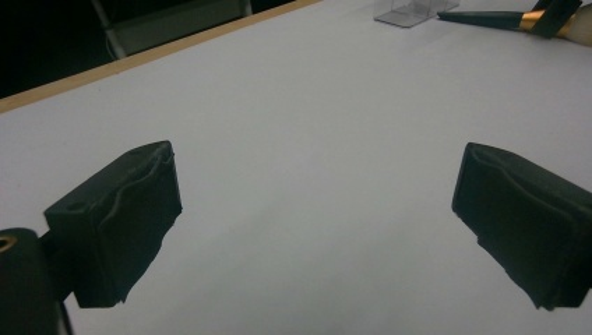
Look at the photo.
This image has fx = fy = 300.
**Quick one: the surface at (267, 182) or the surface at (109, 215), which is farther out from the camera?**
surface at (267, 182)

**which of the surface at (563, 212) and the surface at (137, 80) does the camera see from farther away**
surface at (137, 80)

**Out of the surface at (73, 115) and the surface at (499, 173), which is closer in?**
surface at (499, 173)

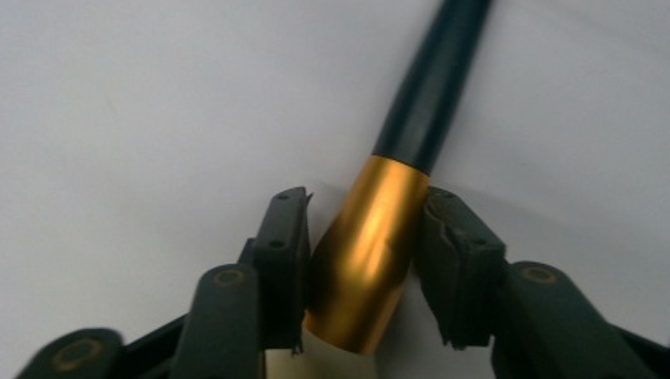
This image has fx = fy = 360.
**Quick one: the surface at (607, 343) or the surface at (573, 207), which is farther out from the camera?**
surface at (573, 207)

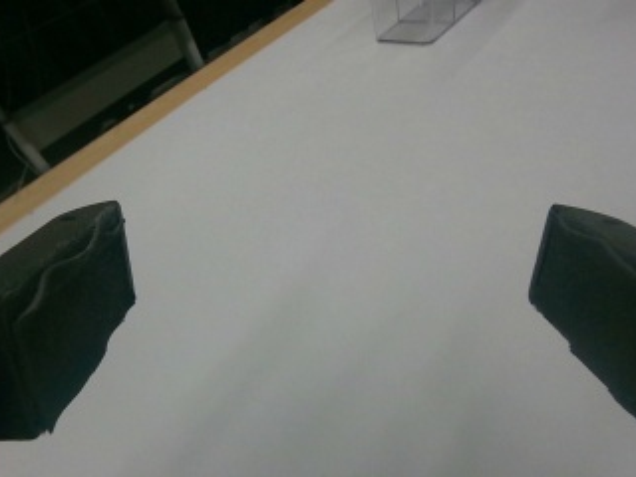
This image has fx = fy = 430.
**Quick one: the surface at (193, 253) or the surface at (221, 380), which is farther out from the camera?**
surface at (193, 253)

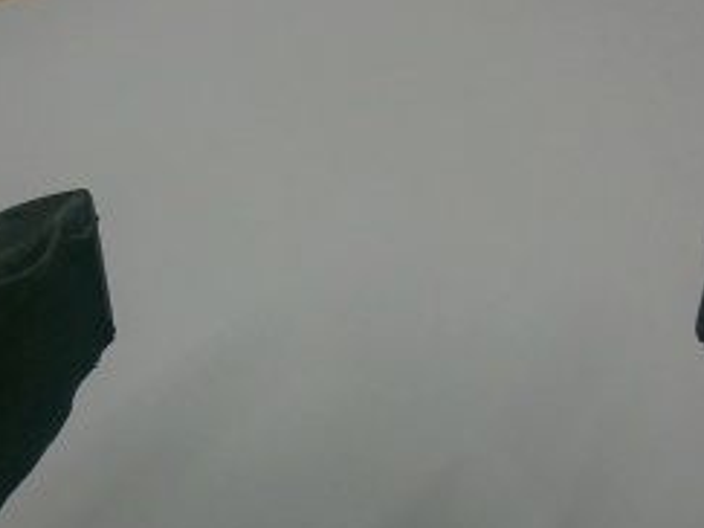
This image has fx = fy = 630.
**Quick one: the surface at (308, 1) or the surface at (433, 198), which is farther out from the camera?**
surface at (308, 1)

